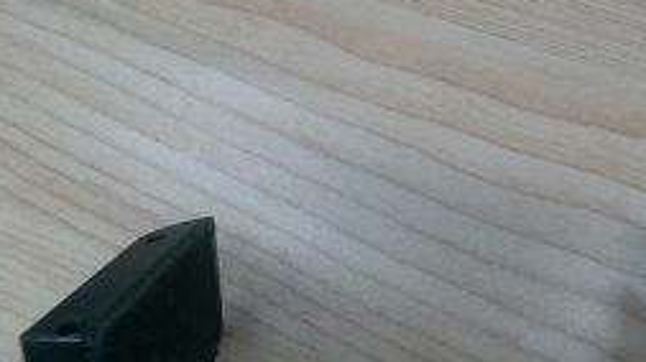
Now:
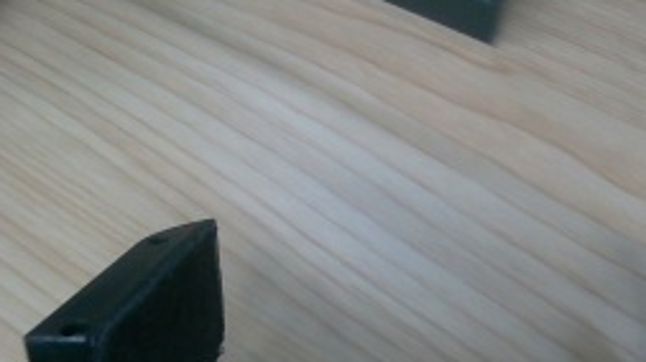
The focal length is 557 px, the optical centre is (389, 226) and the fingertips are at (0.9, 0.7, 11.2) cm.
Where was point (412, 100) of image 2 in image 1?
[162, 5]
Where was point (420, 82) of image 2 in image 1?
out of view
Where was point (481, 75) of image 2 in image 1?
out of view
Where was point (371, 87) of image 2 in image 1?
out of view
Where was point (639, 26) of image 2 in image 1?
out of view
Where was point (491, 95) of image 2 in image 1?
out of view
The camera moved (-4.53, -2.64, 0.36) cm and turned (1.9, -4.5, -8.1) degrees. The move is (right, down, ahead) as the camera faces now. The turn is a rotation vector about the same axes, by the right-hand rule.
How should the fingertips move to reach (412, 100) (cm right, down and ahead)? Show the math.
In image 1: (162, 5)
Lens distortion: small
With the camera's turn undone = (162, 5) rotated by (-1.9, 4.5, 8.1) degrees = (244, 6)
Shift in x = 244 - 412 = -168 px
Pixels from centre = 244 - 389 = -145 px
Depth = (focal length * move right - pixels from centre * move ahead) / shift = (557 * (-4.53) - (-145) * 0.36) / (-168) = (-2523.21 - (-52.2)) / (-168) = -2471.01 / (-168) = 14.7 cm
Right of the camera = (x - centre x) * depth / focal length = (412 - 389) * 14.7 / 557 = 0.6 cm
Down from the camera = (y - centre y) * depth / focal length = (100 - 226) * 14.7 / 557 = -3.3 cm
Offset = (right, down, depth) - fingertips = (0.6, -3.3, 14.7) - (0.9, 0.7, 11.2) = (-0.3, -4.0, 3.5) cm
Between the fingers? no
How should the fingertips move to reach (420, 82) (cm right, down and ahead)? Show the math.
In image 1: out of view, so can't triangulate
Estimated depth ≈ 14.8 cm
Right of the camera = (x - centre x) * depth / focal length = (420 - 389) * 14.8 / 557 = 0.8 cm
Down from the camera = (y - centre y) * depth / focal length = (82 - 226) * 14.8 / 557 = -3.8 cm
Offset = (right, down, depth) - fingertips = (0.8, -3.8, 14.8) - (0.9, 0.7, 11.2) = (-0.1, -4.5, 3.6) cm
Between the fingers? no
